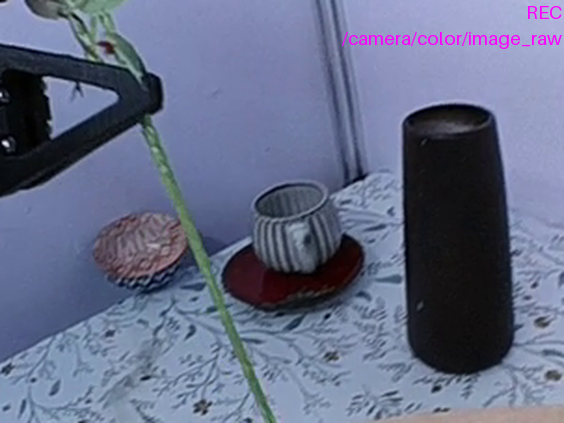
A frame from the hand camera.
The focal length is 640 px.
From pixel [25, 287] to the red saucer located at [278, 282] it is 0.309 m.
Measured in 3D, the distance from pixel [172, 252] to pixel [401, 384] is 0.325 m.
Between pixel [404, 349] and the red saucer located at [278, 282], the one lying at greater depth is the red saucer located at [278, 282].
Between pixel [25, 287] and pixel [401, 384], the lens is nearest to pixel [401, 384].
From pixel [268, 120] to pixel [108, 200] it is 0.250 m.
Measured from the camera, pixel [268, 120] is 0.871 m away.
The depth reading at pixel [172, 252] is 0.727 m.
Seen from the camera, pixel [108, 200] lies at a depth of 0.761 m.
